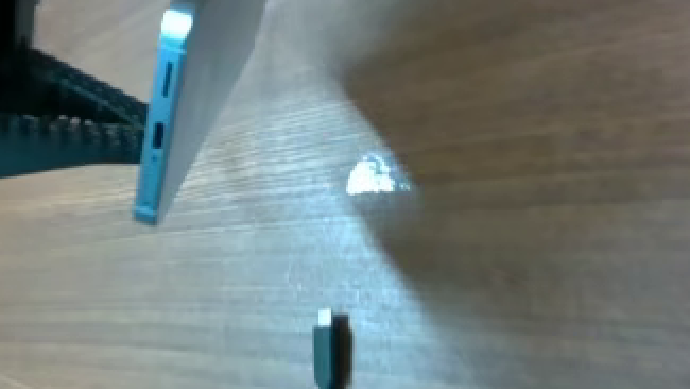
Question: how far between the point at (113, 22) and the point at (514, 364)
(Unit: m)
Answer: Approx. 0.372 meters.

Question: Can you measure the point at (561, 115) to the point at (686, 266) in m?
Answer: Approx. 0.065 meters.

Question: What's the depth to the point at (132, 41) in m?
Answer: Approx. 0.452 meters.

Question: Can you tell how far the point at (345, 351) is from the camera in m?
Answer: Approx. 0.279 meters.

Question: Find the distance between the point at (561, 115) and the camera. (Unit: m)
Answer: Approx. 0.249 meters.

